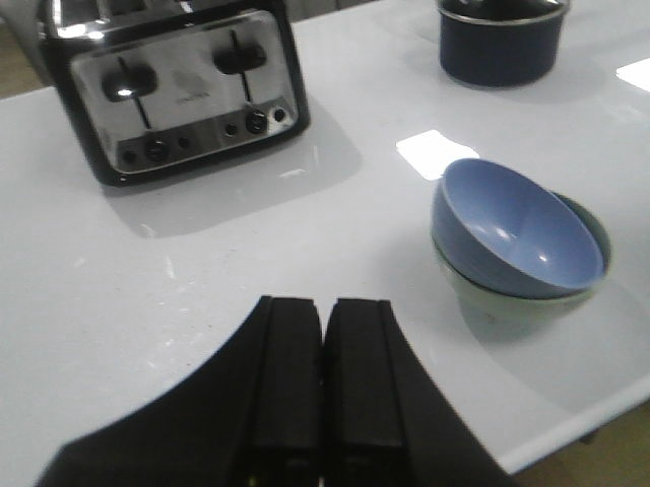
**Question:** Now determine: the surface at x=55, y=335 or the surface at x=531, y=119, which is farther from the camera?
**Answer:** the surface at x=531, y=119

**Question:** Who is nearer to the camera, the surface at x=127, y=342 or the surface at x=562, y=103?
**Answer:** the surface at x=127, y=342

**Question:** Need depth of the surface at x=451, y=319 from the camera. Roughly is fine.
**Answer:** about 41 centimeters

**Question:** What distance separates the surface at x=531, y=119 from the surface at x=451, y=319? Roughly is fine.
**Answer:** about 33 centimeters

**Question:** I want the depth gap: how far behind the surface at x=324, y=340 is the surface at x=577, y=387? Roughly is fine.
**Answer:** about 24 centimeters

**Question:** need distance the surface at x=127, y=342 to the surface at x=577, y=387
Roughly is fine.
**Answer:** about 35 centimeters

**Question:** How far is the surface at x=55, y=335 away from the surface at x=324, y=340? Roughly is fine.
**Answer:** about 41 centimeters

